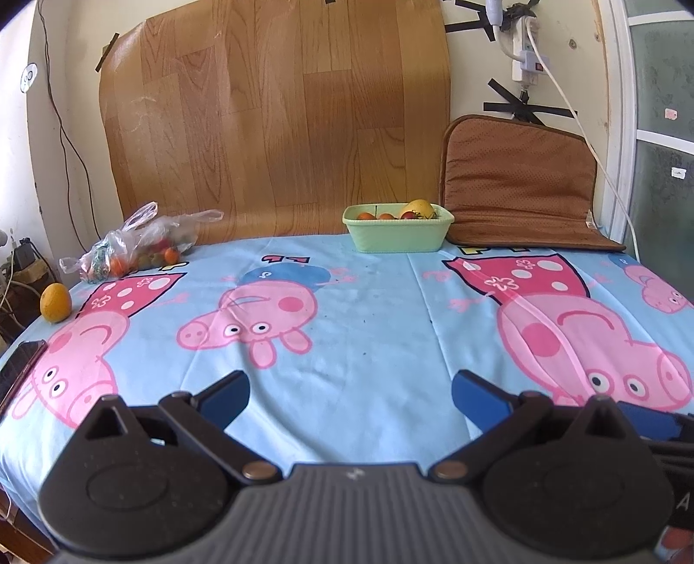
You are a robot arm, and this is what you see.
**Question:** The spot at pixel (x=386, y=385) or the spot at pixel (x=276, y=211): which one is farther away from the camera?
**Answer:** the spot at pixel (x=276, y=211)

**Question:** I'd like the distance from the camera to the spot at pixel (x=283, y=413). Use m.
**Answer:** 0.228 meters

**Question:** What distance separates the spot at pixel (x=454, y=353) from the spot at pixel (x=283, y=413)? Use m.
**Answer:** 0.152 meters

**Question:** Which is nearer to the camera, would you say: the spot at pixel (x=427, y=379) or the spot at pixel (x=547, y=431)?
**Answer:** the spot at pixel (x=547, y=431)

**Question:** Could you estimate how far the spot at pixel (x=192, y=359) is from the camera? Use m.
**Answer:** 0.284 meters

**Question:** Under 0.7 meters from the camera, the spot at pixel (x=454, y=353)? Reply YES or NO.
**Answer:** YES

